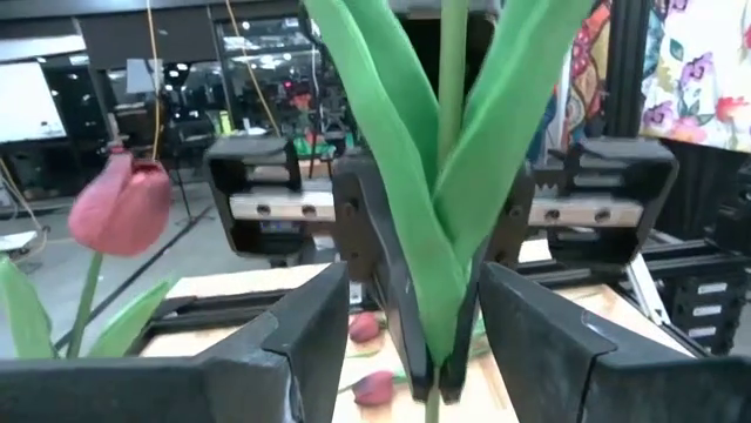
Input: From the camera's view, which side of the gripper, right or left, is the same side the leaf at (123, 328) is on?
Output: left
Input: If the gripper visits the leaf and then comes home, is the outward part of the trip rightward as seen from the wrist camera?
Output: no
